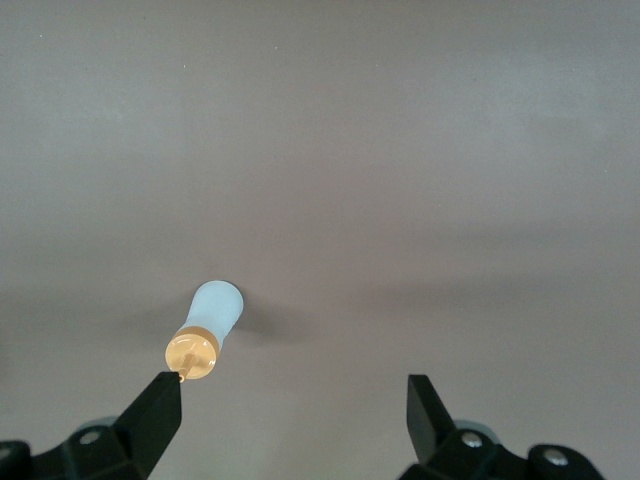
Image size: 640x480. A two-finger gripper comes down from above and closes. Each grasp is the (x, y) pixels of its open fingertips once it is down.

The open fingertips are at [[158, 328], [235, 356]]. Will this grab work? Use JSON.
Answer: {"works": true}

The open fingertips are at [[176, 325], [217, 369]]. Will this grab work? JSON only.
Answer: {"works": true}

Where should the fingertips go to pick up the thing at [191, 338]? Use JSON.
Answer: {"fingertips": [[166, 329], [227, 361]]}

